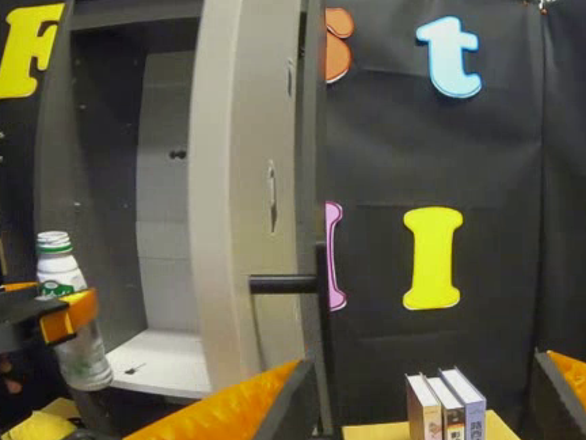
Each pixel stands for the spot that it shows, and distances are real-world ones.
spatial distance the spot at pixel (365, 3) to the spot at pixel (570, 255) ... 91.1 cm.
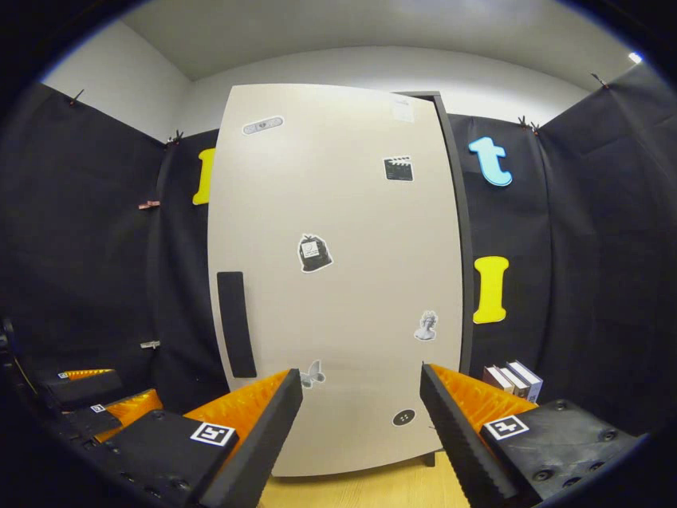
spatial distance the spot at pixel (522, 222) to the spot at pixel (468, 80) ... 108.9 cm.
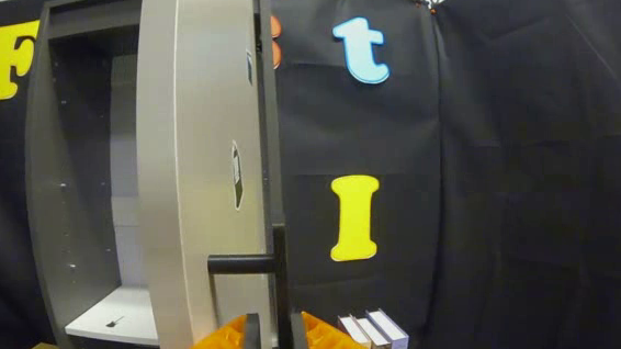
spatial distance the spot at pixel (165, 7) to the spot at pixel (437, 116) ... 111.2 cm.
